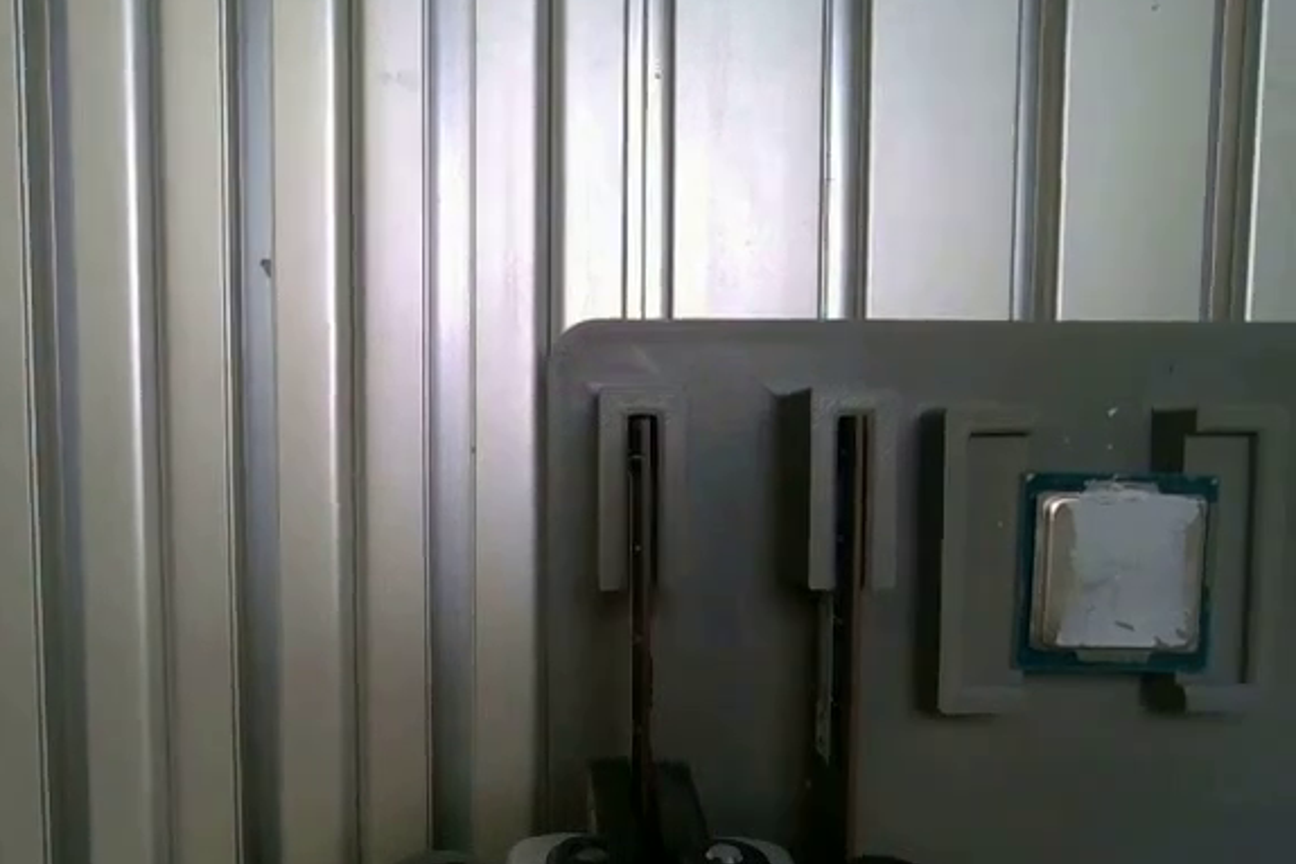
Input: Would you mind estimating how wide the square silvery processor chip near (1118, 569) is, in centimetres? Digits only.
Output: 3.4
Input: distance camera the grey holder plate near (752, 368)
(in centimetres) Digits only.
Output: 16.9
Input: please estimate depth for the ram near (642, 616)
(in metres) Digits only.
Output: 0.166
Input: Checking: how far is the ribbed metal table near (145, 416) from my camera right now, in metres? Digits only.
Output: 0.178
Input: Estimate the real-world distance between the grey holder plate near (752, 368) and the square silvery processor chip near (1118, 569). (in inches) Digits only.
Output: 3.0
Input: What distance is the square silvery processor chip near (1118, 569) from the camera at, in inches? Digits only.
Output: 6.4
